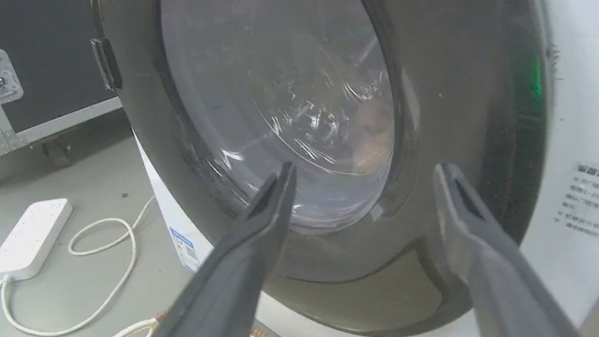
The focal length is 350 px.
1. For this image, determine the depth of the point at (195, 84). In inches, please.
about 17.1 inches
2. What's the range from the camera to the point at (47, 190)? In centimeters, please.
about 108.8 centimeters
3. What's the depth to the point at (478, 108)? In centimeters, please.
about 16.1 centimeters
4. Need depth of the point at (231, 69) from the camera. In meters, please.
about 0.408 meters
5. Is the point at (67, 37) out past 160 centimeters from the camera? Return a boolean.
false
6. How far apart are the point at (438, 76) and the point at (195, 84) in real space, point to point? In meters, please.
about 0.330 meters
